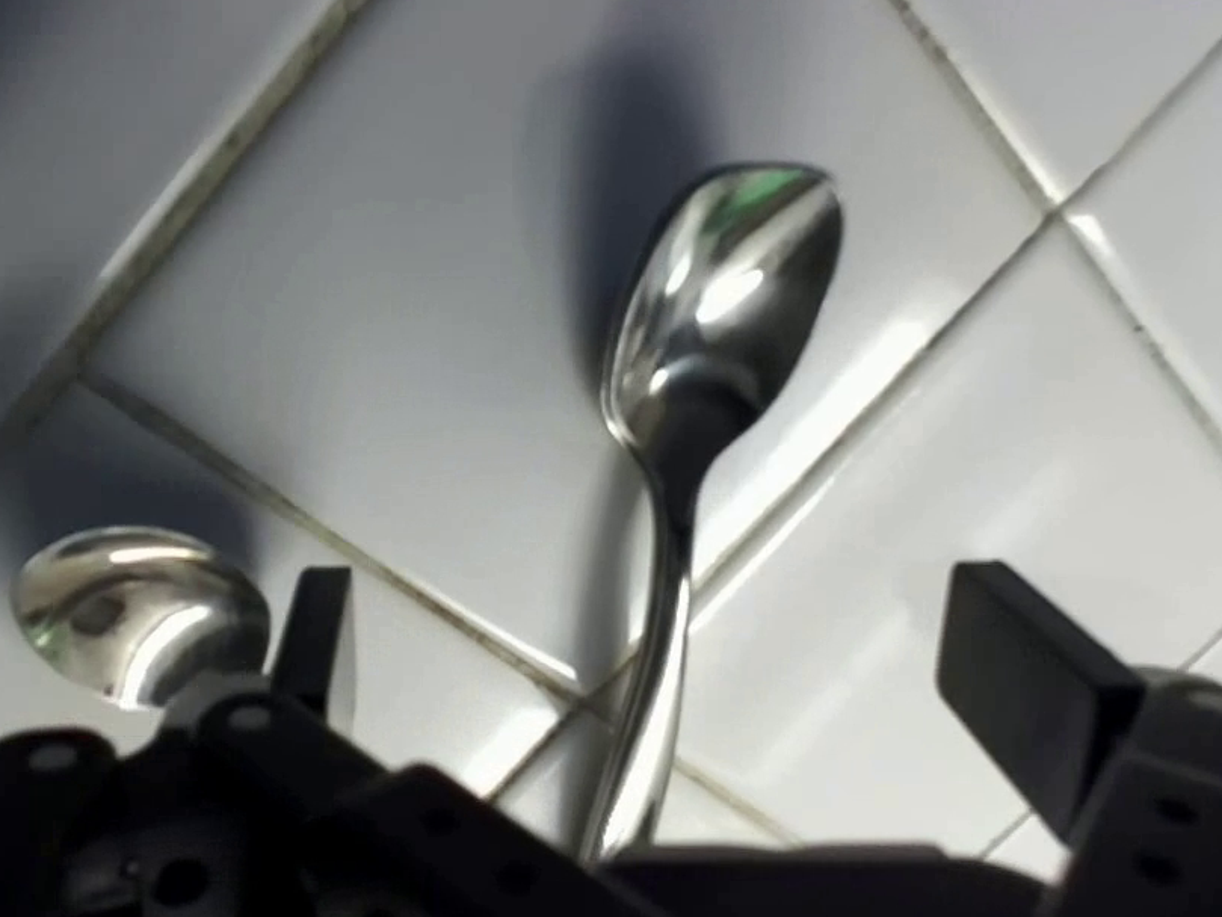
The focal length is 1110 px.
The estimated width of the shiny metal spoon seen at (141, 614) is 28 millimeters.
